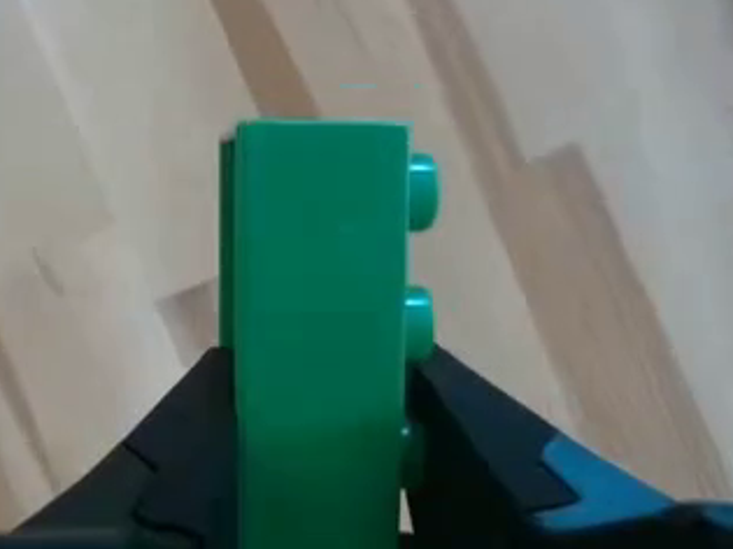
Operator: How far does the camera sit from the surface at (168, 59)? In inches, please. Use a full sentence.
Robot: The surface at (168, 59) lies at roughly 7.3 in from the camera.
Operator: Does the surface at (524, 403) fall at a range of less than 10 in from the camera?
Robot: Yes
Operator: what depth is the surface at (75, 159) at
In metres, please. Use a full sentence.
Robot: Measured from the camera, the surface at (75, 159) is 0.185 m away.
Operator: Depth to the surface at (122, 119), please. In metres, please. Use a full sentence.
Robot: Measured from the camera, the surface at (122, 119) is 0.186 m away.
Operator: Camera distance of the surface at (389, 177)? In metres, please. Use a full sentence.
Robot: In camera coordinates, the surface at (389, 177) has a depth of 0.085 m.
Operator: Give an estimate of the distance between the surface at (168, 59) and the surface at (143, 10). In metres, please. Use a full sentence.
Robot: The 3D distance between the surface at (168, 59) and the surface at (143, 10) comes to 0.014 m.
